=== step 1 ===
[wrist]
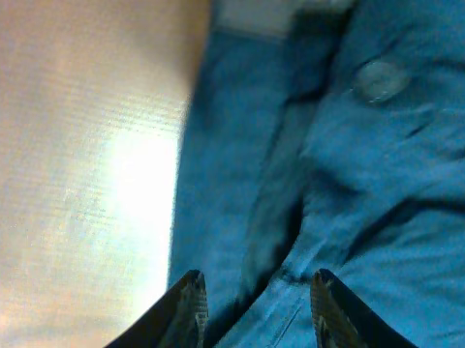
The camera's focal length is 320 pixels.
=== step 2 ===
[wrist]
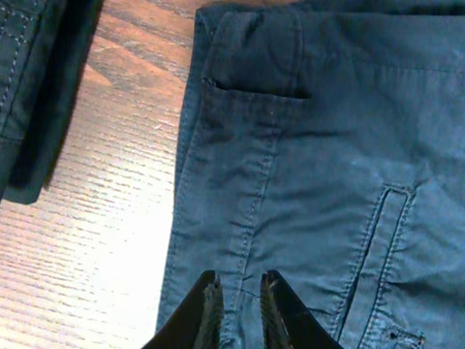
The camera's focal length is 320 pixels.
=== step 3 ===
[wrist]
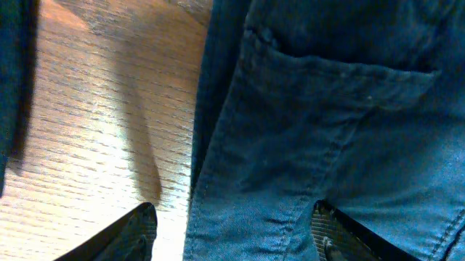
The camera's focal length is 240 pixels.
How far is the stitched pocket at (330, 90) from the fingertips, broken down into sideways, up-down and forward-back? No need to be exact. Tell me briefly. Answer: You'd move 1 inch right, 2 inches up and 0 inches forward.
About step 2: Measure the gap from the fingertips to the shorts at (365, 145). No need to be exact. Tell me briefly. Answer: Around 4 inches, I'd say.
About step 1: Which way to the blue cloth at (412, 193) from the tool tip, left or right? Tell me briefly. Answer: Confirmed: right.
